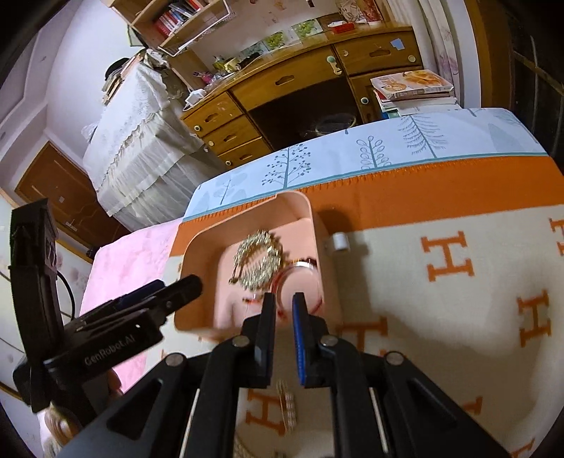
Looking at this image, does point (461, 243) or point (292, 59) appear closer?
point (461, 243)

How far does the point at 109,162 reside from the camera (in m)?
1.243

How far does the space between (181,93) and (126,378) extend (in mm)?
1446

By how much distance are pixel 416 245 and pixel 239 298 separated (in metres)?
0.197

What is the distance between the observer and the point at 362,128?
0.283m

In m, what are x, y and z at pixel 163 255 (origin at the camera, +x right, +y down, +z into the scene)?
(-0.403, 0.041, 0.646)

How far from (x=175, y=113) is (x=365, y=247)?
4.297ft

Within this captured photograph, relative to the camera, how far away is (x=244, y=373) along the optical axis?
0.068 m

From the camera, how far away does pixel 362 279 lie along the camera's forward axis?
0.602 feet

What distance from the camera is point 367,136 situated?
0.885ft

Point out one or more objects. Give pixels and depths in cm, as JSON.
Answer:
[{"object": "cream-and-orange H-patterned blanket", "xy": [458, 316], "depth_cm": 12.3}]

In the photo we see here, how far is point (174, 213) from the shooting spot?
1.521 metres

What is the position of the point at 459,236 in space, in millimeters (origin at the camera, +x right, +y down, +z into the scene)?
(162, -6, 149)

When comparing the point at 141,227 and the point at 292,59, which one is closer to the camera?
the point at 292,59

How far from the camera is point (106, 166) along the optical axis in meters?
1.286

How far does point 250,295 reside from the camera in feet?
0.770

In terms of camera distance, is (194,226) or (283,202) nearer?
(283,202)

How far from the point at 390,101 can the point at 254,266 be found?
24.92 inches
